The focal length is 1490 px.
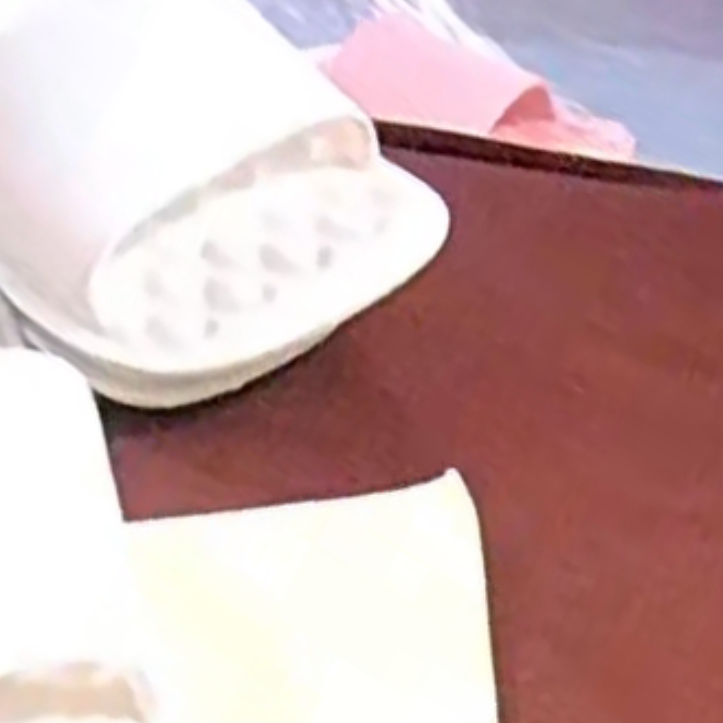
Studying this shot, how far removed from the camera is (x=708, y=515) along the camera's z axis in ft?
1.197

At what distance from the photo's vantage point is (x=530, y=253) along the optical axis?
0.413 meters

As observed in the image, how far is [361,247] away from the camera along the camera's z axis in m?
0.391

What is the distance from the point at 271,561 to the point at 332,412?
53mm

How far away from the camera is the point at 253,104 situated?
1.422ft

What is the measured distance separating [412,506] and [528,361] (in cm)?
6.3

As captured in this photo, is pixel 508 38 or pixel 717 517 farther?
pixel 508 38

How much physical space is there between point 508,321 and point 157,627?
0.123 metres

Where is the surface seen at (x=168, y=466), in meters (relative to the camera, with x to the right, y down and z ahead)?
(-0.049, 0.027, 0.388)

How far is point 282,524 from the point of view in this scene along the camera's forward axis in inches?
13.88

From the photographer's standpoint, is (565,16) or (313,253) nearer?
(313,253)

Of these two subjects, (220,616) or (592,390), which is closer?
(220,616)

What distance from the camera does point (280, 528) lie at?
35.2cm

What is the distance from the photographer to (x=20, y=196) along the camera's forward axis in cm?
40.7

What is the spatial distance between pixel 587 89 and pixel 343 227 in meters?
0.364

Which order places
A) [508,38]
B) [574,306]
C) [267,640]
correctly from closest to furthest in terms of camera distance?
[267,640] → [574,306] → [508,38]

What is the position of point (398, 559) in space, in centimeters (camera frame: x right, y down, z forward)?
(0.8, 4.4, 33.8)

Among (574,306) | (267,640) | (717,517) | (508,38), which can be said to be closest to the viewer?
(267,640)

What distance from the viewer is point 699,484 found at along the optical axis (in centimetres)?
37.1

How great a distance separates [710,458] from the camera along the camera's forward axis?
37.7 centimetres

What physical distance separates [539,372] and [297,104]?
0.107 metres

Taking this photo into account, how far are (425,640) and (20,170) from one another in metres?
0.173

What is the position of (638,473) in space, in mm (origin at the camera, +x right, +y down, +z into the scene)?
(69, 28, 371)
